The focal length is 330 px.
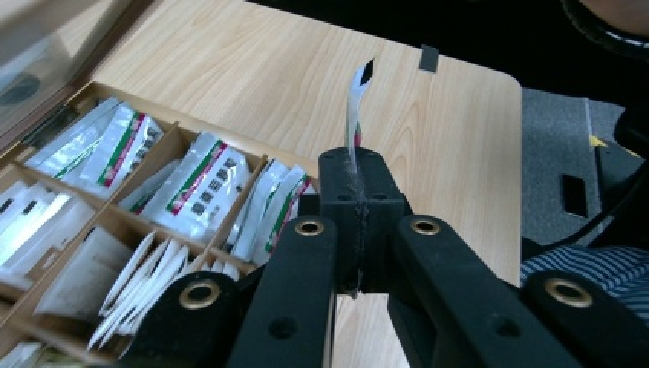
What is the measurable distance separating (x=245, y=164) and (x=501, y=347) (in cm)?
20.1

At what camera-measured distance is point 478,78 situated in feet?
1.32

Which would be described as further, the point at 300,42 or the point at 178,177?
the point at 300,42

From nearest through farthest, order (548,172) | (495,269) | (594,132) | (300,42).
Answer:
(495,269)
(300,42)
(548,172)
(594,132)

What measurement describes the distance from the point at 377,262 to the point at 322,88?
309 mm

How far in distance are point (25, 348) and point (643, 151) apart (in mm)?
522

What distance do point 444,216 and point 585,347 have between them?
259 mm

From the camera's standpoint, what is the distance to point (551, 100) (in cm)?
137.8

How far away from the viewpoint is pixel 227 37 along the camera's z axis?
404 mm

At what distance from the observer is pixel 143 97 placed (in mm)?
343

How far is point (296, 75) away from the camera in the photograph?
1.242 ft

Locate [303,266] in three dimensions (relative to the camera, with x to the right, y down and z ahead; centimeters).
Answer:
(-0.4, 1.6, 6.5)

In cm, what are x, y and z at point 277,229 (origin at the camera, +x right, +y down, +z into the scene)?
(-2.8, 2.7, 20.0)

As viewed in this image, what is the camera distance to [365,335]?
0.782ft

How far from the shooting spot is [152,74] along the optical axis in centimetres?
36.0

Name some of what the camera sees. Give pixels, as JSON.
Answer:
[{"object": "tea bag packet", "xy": [355, 103]}]

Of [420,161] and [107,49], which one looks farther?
[420,161]

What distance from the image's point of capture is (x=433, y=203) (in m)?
0.30
